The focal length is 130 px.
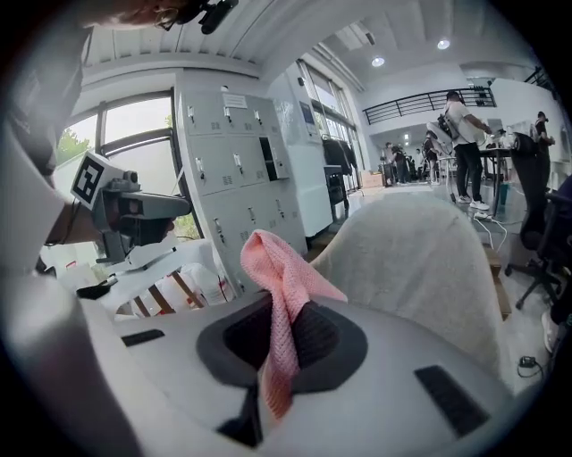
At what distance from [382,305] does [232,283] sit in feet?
3.301

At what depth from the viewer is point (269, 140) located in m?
1.026

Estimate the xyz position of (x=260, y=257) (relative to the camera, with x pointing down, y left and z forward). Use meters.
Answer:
(0.027, 0.022, 0.114)

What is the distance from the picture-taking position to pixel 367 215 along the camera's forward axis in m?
0.263

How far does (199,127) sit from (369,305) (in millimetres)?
1305

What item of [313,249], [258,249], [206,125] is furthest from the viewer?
[313,249]

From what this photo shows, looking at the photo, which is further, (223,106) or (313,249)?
(313,249)

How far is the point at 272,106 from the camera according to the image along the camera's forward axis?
1100 millimetres

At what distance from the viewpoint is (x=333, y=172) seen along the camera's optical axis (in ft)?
6.476

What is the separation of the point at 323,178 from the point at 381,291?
4.994ft

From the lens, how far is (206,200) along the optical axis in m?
0.834

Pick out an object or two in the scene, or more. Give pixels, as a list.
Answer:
- cloth [284, 286]
- backrest [420, 260]

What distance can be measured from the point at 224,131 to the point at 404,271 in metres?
1.261

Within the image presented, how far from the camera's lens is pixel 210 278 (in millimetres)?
1063

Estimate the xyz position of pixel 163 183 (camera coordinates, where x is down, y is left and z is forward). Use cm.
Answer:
(-48.9, 139.2, 117.6)

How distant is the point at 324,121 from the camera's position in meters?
2.876

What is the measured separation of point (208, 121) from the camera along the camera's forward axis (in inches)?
30.24

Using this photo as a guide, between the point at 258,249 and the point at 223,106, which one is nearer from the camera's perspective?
the point at 258,249
